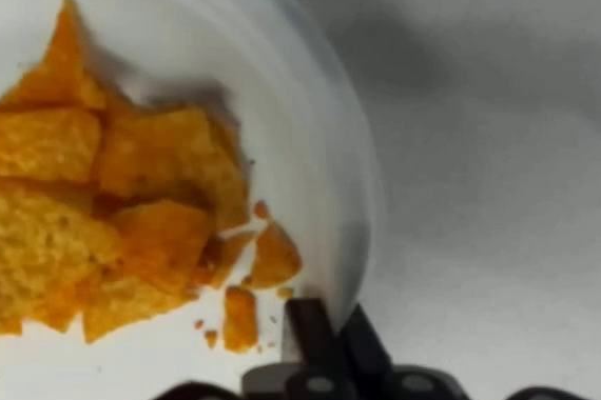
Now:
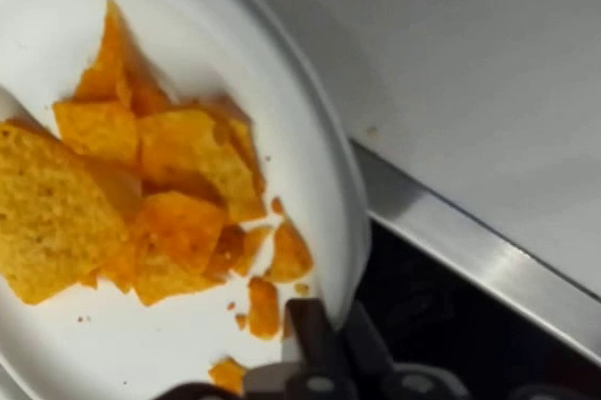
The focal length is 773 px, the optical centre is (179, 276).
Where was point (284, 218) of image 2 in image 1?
moved
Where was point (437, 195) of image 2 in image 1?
out of view
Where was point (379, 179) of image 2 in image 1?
out of view
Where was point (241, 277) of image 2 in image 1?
moved
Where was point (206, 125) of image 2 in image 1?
moved
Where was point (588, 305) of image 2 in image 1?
out of view
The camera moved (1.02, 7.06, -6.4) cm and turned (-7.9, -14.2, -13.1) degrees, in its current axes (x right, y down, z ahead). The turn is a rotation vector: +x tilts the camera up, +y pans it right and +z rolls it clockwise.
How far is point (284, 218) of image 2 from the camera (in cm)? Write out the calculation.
Same point in image 1: it moved, so can't triangulate
Depth ≈ 16.8 cm
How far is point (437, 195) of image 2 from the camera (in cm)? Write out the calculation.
Same point in image 1: out of view, so can't triangulate
Depth ≈ 24.5 cm
